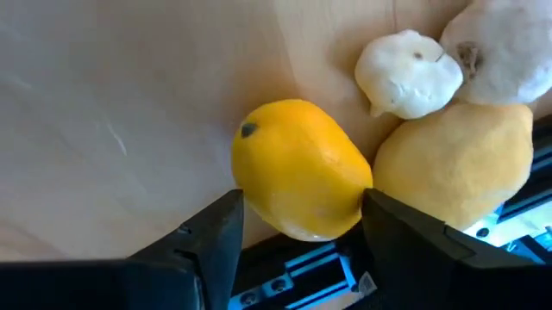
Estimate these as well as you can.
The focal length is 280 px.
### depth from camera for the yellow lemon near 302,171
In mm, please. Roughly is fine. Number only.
102

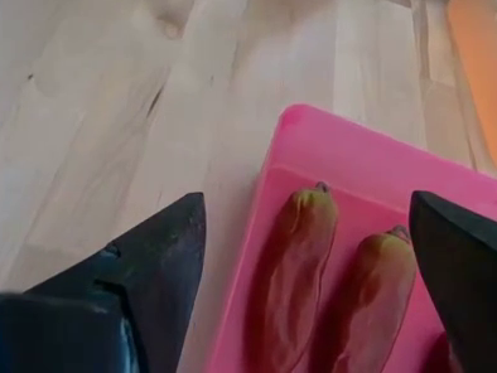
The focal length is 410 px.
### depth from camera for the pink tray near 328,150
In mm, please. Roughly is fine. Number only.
287

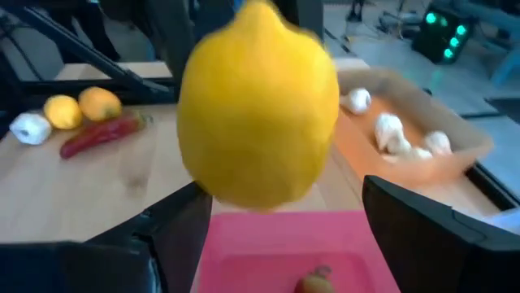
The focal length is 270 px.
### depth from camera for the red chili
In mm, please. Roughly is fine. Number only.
407

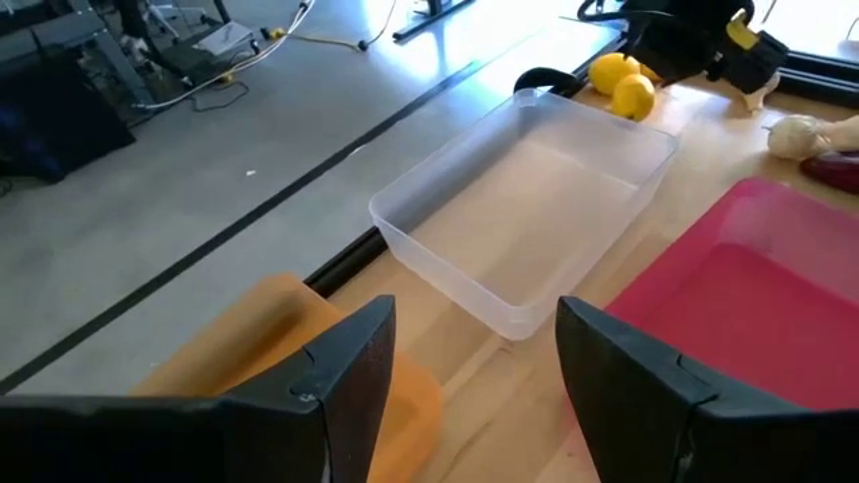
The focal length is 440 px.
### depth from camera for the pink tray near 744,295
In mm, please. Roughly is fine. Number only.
366

